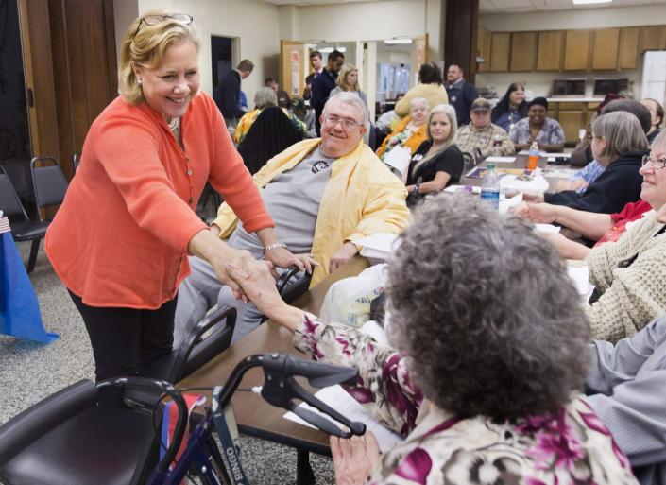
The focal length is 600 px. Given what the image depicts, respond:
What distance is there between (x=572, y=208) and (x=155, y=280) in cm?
208

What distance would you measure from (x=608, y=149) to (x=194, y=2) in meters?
7.51

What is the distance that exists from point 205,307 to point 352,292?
101 cm

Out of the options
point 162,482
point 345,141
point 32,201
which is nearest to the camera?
point 162,482

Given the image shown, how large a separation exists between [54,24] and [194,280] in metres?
4.50

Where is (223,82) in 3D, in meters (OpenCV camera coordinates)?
(-1.47, -2.15, 8.02)

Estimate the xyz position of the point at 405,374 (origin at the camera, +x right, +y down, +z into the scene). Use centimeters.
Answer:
(13, 23, 104)

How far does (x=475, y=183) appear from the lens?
13.1 ft

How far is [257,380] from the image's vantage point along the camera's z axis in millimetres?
1250

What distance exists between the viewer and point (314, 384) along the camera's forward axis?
771 millimetres

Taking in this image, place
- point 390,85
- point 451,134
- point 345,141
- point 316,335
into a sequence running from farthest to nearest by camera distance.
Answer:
point 390,85 → point 451,134 → point 345,141 → point 316,335

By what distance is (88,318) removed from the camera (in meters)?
1.51

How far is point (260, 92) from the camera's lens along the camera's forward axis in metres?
5.77

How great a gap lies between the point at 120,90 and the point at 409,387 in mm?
955

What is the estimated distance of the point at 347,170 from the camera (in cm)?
253

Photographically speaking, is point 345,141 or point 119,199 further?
point 345,141

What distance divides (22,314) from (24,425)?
85.5 inches

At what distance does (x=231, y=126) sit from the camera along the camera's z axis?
798 centimetres

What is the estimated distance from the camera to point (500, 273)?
28.1 inches

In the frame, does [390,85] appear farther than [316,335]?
Yes

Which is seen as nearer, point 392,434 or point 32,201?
point 392,434

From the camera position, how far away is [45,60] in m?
5.55

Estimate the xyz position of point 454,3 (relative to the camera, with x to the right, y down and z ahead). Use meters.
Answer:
(2.04, -4.00, 9.98)
